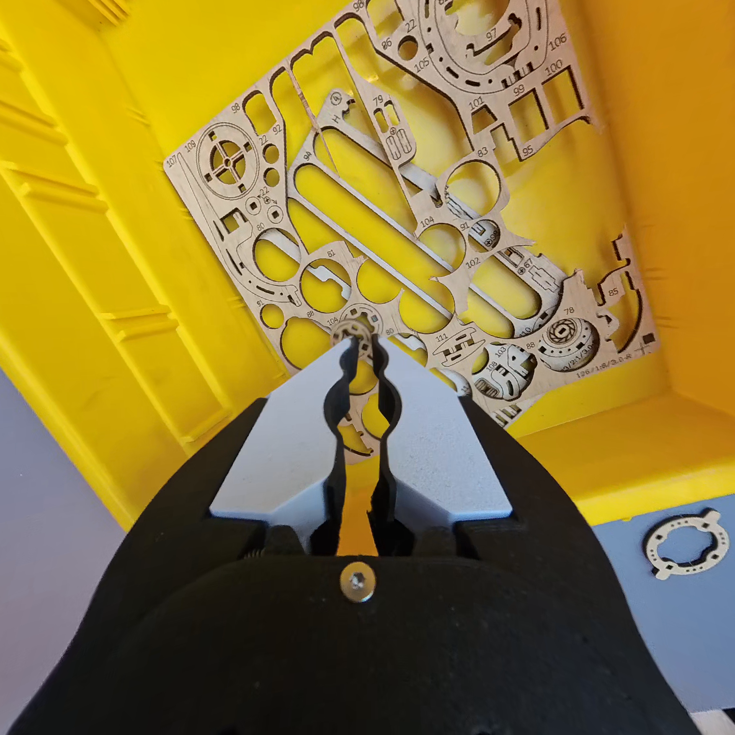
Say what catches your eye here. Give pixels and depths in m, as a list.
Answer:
- laser-cut plywood sheet (397,222): 0.144 m

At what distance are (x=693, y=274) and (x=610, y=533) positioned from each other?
0.496ft

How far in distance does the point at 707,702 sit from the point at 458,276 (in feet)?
1.122

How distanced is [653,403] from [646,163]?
106mm

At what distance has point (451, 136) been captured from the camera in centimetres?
13.1

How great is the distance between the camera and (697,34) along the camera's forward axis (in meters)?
0.089

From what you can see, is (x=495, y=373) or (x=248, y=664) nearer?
(x=248, y=664)

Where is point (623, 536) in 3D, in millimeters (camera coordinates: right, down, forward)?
(153, 100, 184)

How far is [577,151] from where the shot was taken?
129 mm

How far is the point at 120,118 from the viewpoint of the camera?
5.17 inches

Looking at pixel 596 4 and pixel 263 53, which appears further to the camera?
pixel 263 53

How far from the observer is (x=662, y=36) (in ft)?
0.318

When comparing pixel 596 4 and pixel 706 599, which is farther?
pixel 706 599

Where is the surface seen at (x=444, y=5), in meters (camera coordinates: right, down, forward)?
(0.029, -0.135, 0.115)

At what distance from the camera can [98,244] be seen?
10.4cm

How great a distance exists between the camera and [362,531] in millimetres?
161

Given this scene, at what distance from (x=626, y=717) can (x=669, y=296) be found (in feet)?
0.507

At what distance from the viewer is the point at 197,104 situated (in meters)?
0.142
